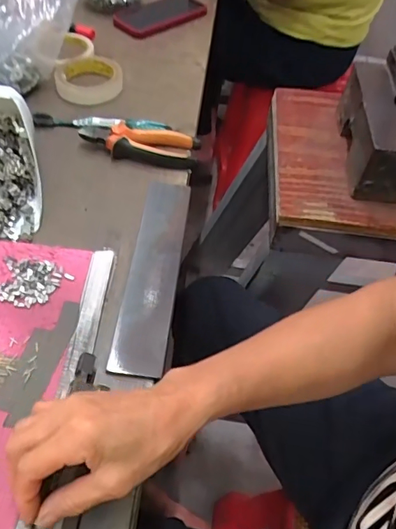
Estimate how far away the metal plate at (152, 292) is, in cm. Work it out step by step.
Opposite edges: (177, 184), (132, 376)
Real span across the view: about 20.4 cm
Apparent span = sqrt((177 - 132)^2 + (376 - 184)^2) = 197 px
Focal length: about 460 px
Distance = focal length * real span / apparent span = 460 * 20.4 / 197 = 47.6 cm
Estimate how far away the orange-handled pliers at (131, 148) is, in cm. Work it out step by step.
Opposite edges: (78, 133), (191, 152)
Real span across the view: about 14.6 cm
Apparent span = sqrt((191 - 78)^2 + (152 - 133)^2) = 115 px
Distance = focal length * real span / apparent span = 460 * 14.6 / 115 = 58.4 cm
